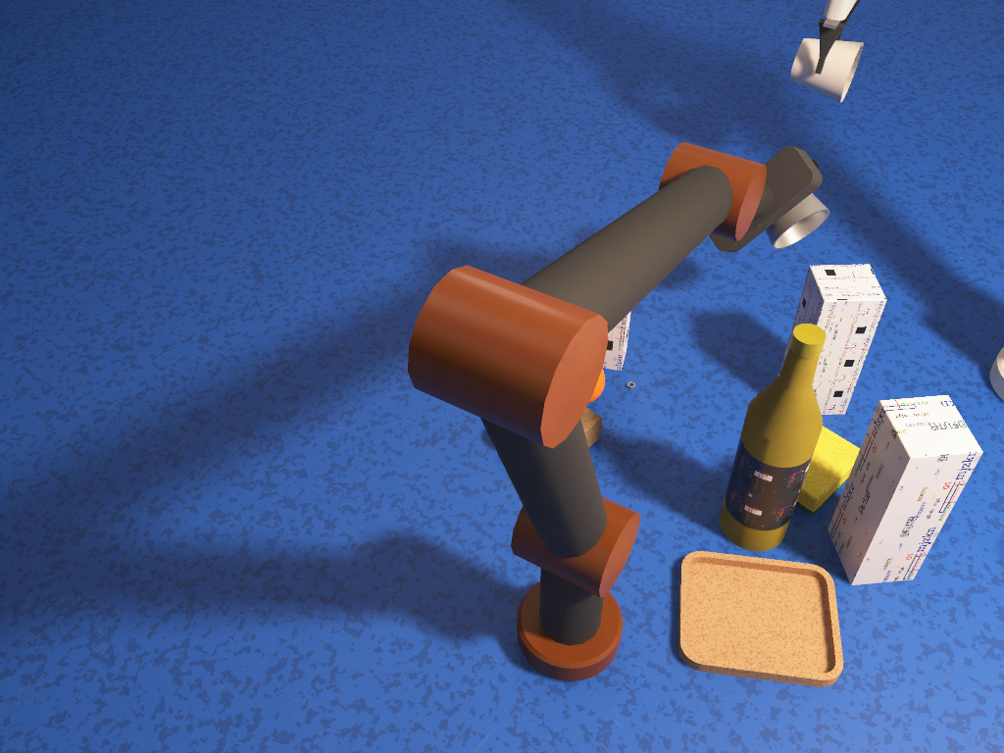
> Could you estimate how far the bottle located at (775, 449) is from the camera?
A. 0.934 meters
B. 0.514 meters
C. 0.282 meters
A
> Please tell me the depth of the tray located at (759, 619) as seen from the camera.
A. 0.991 meters
B. 0.491 meters
C. 1.408 meters
D. 0.698 meters
A
> How far off is the box located at (845, 326) from whoever took this picture?
A. 0.266 meters
B. 2.215 meters
C. 1.093 meters
D. 0.539 meters
C
> Measured from the camera, is point (172, 25) farther than point (738, 588)?
A. Yes
B. No
A
> Compute the depth of point (841, 392) in camera coordinates.
A. 1.173 meters
B. 2.362 meters
A
